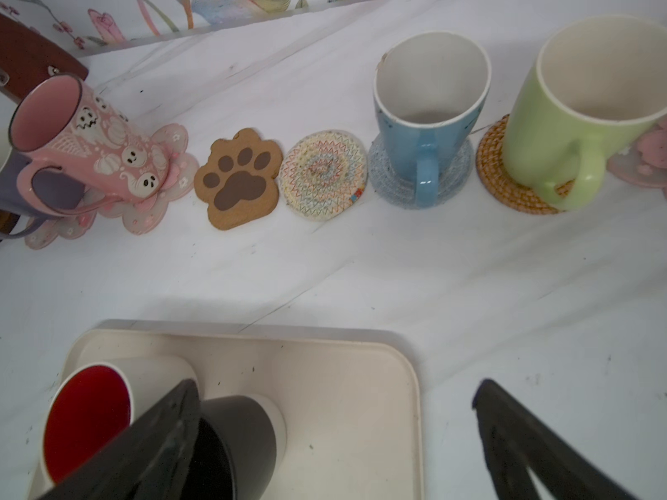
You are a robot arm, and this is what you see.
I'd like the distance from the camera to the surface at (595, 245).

24.5 cm.

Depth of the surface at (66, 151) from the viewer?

26.4 cm.

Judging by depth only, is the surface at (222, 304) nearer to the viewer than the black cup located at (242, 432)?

No.

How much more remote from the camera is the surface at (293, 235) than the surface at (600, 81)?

10.4 cm.

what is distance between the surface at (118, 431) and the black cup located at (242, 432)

16.5 cm.

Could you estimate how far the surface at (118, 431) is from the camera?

26.6 cm.

